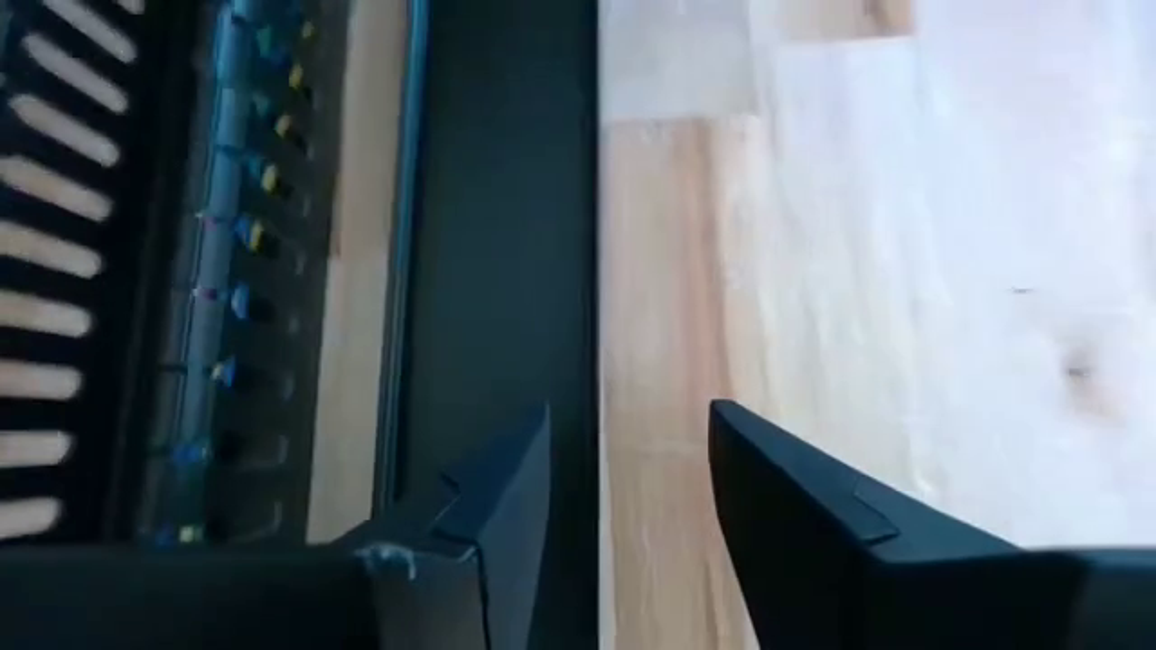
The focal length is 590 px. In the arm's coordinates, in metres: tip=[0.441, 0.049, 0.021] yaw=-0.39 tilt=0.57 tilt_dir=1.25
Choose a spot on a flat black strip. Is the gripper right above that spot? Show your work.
Flat black strip: at (497, 237)
Spot straight below the gripper: (628, 431)
Offset right in the picture: about -0.033 m
Offset up in the picture: about 0.049 m
Picture right, in the arm's axes = (cos(yaw), sin(yaw)) = (cos(-0.39), sin(-0.39)) = (0.925, -0.380)
Picture up, in the arm's axes = (-sin(yaw), cos(yaw)) = (0.380, 0.925)
Move = offset right * picture right + offset up * picture up = -0.033 * (0.925, -0.380) + 0.049 * (0.380, 0.925) = (-0.012, 0.058) m
Target = tip + move = (0.441, 0.049) + (-0.012, 0.058) = (0.429, 0.107) m
Length of the move = sqrt((-0.012)^2 + 0.058^2) = 0.059 m
Lined up (within 0.02 m)? 0.059 >= 0.02, so no
